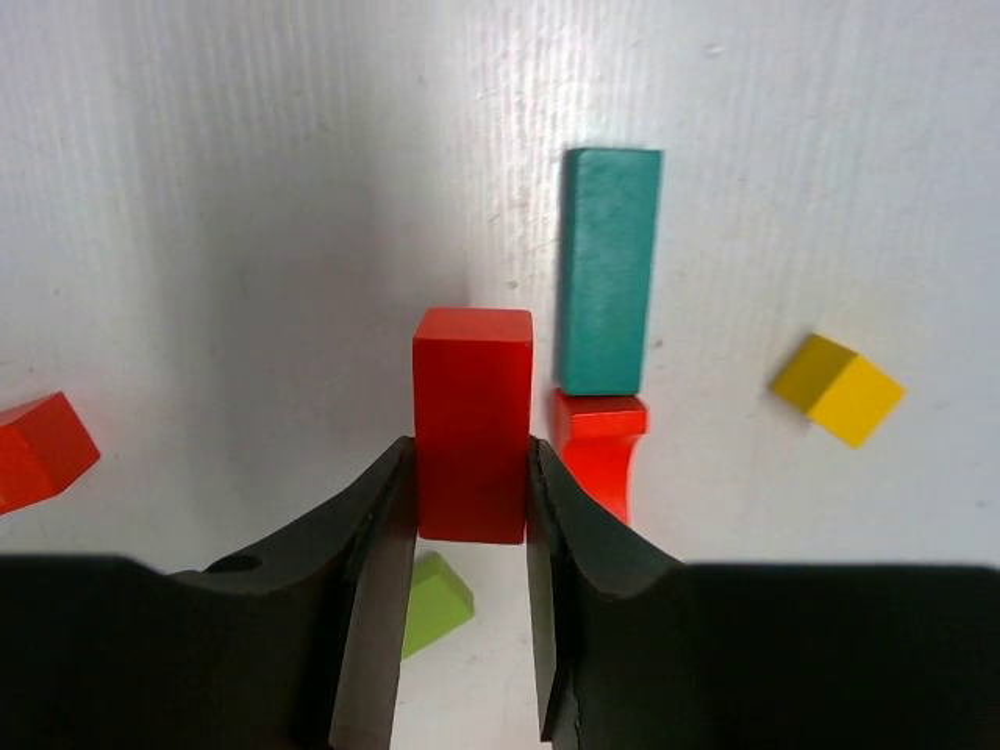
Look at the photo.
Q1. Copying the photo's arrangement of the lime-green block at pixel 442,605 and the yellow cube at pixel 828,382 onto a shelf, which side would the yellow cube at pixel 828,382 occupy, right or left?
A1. right

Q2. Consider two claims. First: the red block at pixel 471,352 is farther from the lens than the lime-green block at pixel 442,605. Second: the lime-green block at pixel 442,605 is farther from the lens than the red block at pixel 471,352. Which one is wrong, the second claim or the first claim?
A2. the first claim

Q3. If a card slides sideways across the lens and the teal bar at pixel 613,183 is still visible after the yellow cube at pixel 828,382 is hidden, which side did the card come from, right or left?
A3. right

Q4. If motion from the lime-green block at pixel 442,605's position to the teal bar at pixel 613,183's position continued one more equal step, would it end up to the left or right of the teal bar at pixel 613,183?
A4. right

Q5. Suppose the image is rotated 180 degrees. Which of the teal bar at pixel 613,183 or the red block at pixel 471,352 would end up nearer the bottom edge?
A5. the teal bar

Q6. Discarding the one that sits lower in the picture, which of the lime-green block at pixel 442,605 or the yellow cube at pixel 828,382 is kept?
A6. the yellow cube

